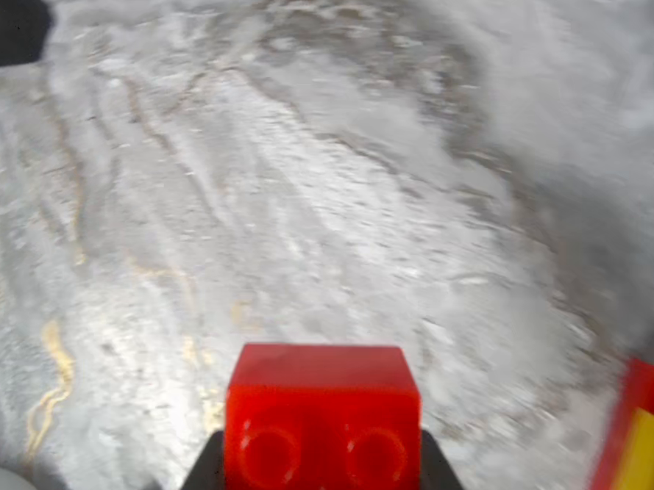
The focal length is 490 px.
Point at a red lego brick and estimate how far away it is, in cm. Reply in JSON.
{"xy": [324, 404], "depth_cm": 8.1}
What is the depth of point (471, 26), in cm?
22.8
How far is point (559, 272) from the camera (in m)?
0.212
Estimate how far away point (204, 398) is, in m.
0.220
